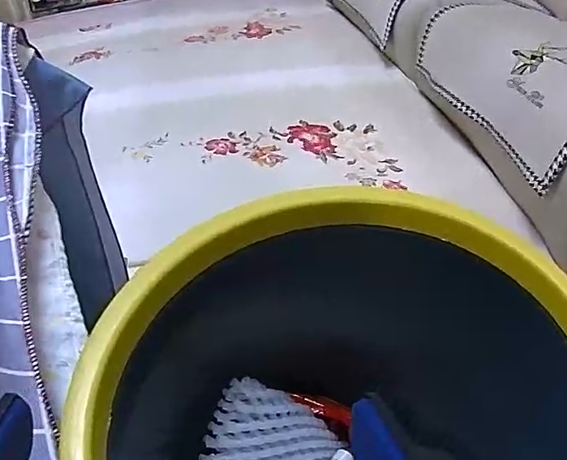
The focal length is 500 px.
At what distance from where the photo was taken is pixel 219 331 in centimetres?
24.6

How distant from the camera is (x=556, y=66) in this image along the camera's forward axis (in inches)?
34.18

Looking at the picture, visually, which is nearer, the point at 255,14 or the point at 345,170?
the point at 345,170

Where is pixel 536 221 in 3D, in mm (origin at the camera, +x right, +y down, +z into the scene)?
(508, -26, 906)

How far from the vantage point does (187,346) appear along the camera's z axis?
0.756 ft

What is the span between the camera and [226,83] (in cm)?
137.3

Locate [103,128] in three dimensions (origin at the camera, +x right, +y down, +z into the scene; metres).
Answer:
(-0.453, -0.269, 1.207)

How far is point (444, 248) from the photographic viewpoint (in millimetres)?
247

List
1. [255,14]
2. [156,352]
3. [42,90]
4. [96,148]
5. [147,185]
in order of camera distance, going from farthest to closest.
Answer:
1. [255,14]
2. [96,148]
3. [147,185]
4. [42,90]
5. [156,352]

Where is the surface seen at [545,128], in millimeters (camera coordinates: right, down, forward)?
(496, -195, 830)

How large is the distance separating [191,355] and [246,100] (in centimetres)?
113.2

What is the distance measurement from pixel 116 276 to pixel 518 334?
422mm

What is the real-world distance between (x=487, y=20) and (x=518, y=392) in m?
1.080

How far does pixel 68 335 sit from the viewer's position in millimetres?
234

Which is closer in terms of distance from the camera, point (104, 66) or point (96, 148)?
point (96, 148)

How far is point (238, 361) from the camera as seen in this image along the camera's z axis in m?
0.269

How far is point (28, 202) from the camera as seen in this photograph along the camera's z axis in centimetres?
25.0

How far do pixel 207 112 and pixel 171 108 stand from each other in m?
0.101

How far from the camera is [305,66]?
1.451 metres

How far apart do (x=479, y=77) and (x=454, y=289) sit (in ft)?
3.000

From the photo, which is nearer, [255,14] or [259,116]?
[259,116]

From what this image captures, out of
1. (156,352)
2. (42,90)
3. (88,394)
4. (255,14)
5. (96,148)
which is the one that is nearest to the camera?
(88,394)

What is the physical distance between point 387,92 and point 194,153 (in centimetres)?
58.0
